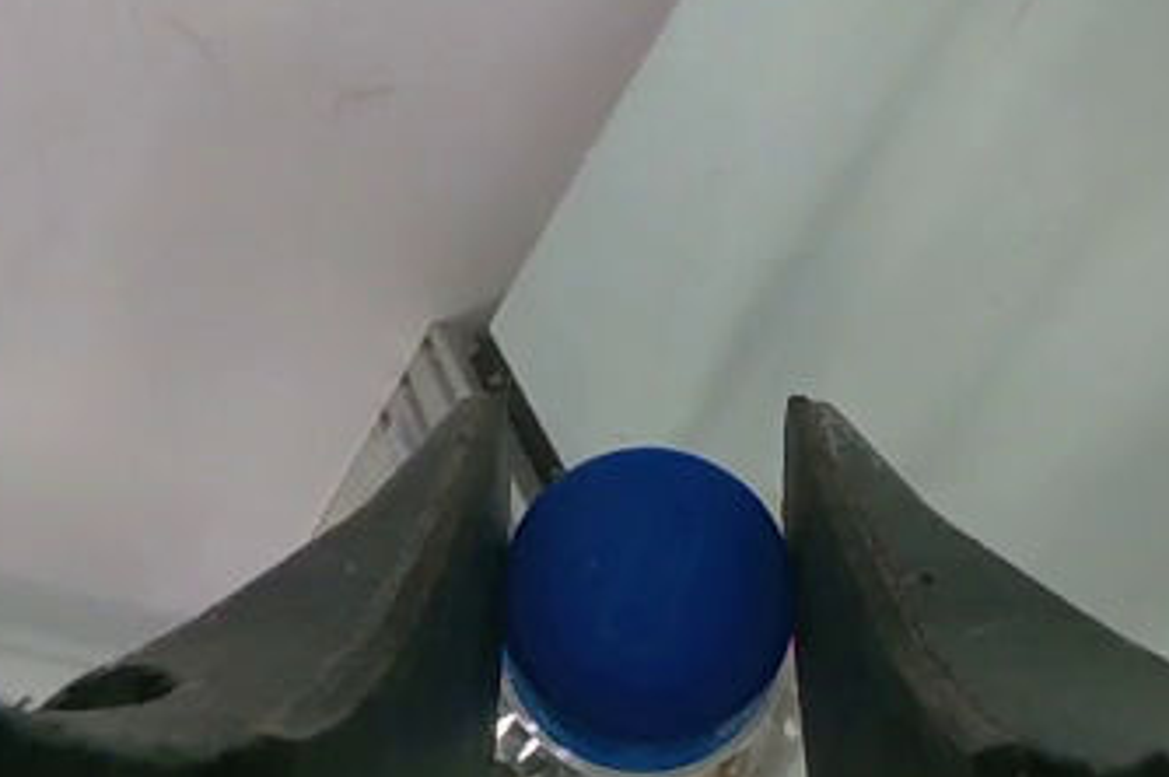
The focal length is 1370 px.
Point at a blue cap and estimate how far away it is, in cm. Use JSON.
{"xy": [652, 600], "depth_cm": 13.1}
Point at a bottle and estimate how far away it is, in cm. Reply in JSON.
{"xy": [652, 729], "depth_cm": 12.5}
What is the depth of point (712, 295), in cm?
66.8
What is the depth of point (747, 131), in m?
0.687
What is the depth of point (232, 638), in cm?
8.3
